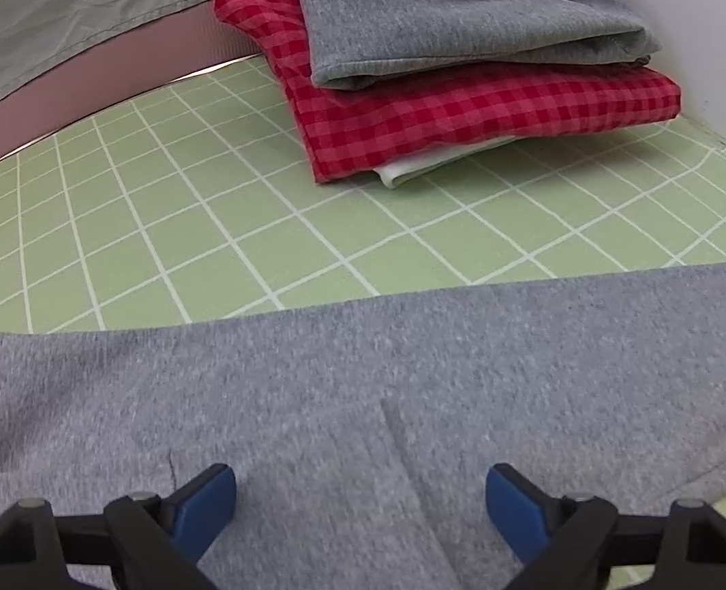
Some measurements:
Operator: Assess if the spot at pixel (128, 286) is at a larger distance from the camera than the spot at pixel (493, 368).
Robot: Yes.
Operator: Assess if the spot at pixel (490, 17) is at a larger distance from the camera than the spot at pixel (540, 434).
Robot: Yes.
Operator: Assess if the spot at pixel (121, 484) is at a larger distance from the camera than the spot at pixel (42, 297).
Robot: No.
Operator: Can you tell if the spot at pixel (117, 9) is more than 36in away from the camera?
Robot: No.
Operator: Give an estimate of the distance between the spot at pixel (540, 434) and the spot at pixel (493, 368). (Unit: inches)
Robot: 1.3
